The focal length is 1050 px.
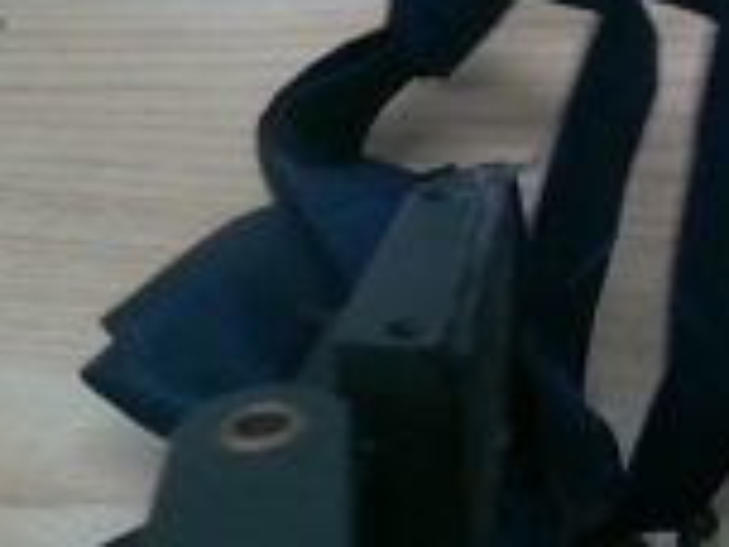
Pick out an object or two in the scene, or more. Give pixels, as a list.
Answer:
- black strap (664,179)

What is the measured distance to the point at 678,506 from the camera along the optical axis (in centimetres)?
8.5

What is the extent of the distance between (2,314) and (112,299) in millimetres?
15

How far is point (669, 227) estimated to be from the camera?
5.13 inches

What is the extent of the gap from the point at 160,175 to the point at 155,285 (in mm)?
46

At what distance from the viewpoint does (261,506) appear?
2.55 inches

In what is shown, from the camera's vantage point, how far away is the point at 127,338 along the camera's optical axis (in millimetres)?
113

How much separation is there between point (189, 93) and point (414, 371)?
0.349 ft

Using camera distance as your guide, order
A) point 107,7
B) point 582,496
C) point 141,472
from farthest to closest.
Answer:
1. point 107,7
2. point 141,472
3. point 582,496

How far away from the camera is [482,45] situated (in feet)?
0.515

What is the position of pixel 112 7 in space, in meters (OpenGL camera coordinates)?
(-0.040, 0.044, -0.185)

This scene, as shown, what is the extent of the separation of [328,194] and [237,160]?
0.156ft

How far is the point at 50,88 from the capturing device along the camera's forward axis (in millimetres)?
177

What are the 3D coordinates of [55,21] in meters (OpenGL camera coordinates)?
(-0.049, 0.042, -0.186)

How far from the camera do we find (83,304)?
5.94 inches

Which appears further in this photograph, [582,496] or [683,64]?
[683,64]

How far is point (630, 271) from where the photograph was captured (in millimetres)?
127
